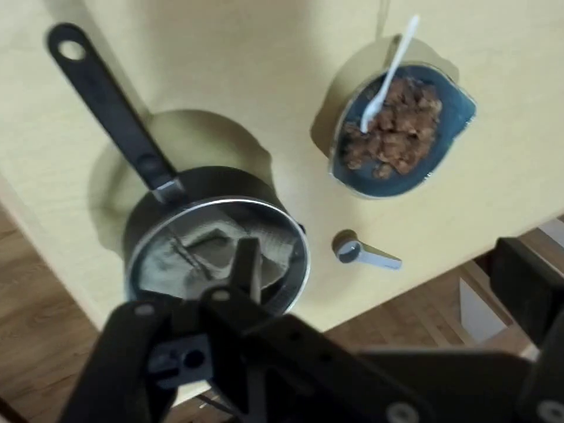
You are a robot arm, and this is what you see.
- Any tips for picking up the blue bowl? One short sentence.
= Keep it level so the brown pieces and the spoon don't fall out.
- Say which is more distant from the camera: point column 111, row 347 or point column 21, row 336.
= point column 21, row 336
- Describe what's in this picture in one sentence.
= A dark pot with a cloth-like item inside, a blue bowl of brown chunks with a white spoon, and a small scoop-like spoon sit on a light table, with black gripper parts in the foreground.
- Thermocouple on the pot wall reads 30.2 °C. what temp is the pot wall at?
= The pot wall is at 30.2 °C.
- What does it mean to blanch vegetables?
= Boil briefly, then cool in ice water
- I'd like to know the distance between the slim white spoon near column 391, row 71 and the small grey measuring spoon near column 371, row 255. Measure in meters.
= 0.286
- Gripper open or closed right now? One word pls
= Open
